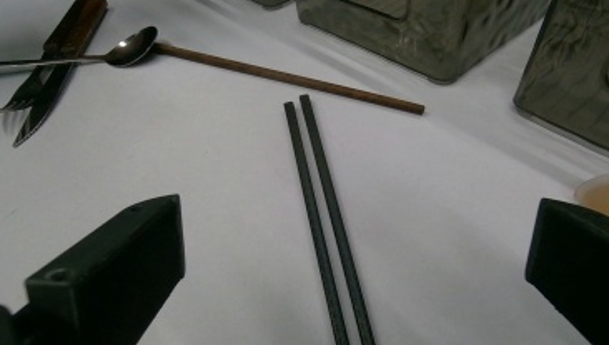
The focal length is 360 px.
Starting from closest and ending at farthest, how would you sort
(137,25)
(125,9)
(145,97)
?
(145,97), (137,25), (125,9)

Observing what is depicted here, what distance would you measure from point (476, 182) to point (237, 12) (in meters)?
0.264

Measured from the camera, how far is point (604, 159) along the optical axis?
6.71 inches

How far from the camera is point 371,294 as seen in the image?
5.65 inches

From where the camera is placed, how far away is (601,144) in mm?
171

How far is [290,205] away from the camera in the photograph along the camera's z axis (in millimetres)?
179

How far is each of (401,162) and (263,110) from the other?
9.5cm

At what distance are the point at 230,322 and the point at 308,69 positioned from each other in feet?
0.580

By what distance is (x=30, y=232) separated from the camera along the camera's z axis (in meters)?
0.192

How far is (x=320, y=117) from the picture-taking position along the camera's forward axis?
22.1 centimetres

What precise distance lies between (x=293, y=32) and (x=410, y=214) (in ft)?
0.635

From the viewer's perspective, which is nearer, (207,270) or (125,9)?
(207,270)

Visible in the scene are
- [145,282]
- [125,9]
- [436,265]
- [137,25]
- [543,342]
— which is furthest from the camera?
[125,9]

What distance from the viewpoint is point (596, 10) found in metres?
0.146

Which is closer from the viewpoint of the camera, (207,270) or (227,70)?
(207,270)

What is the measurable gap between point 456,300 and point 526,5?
207 millimetres

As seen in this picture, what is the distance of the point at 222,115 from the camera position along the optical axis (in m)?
0.235

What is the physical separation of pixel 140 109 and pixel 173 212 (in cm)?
19.6

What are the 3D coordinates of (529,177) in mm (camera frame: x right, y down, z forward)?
(109, 2, 169)

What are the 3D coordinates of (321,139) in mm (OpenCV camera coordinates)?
(10, -19, 207)

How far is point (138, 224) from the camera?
7.3cm

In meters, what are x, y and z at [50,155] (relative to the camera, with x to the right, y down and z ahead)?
(-0.159, -0.010, 0.232)

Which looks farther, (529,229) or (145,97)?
(145,97)
